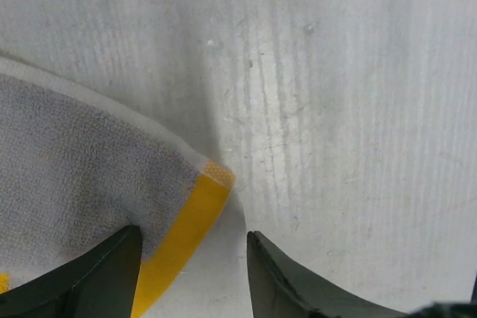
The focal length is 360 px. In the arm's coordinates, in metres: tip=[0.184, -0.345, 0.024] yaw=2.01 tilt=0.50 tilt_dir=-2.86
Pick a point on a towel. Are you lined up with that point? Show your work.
Towel: pixel (33, 164)
Spot straight below the gripper: (192, 233)
Error right in the picture ≈ -0.060 m
Error up in the picture ≈ 0.033 m
Picture right, in the arm's axes = (cos(yaw), sin(yaw)) = (cos(2.01), sin(2.01)) = (-0.425, 0.905)
Picture up, in the arm's axes = (-sin(yaw), cos(yaw)) = (-0.905, -0.425)
Move = error right · picture right + error up · picture up = -0.060 · (-0.425, 0.905) + 0.033 · (-0.905, -0.425) = (-0.004, -0.068) m
Target = tip + move = (0.184, -0.345) + (-0.004, -0.068) = (0.180, -0.413) m
Distance to move = √((-0.004)² + (-0.068)²) = 0.068 m
Lined up (within 0.02 m)? 0.068 ≥ 0.02, so no
